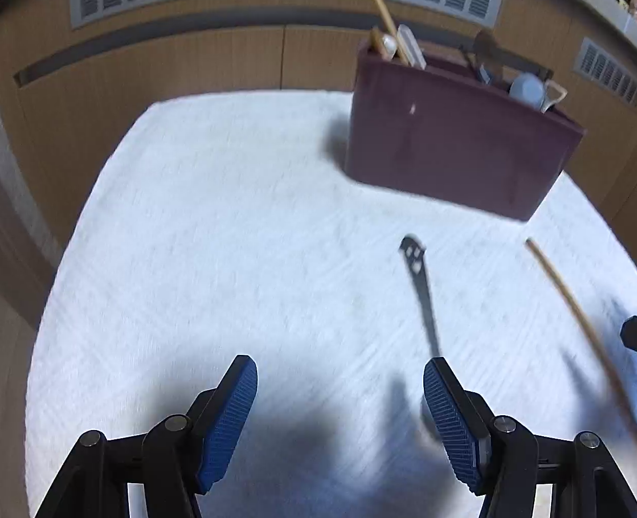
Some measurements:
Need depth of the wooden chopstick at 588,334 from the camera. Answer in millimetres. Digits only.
163

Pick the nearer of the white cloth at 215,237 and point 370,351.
point 370,351

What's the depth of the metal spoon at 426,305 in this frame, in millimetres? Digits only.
173

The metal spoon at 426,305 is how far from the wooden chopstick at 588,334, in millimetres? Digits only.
139

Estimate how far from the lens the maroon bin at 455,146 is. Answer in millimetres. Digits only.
203

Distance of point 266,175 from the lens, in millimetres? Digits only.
241

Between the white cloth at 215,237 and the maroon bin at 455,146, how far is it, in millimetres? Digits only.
178

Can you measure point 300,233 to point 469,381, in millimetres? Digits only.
135

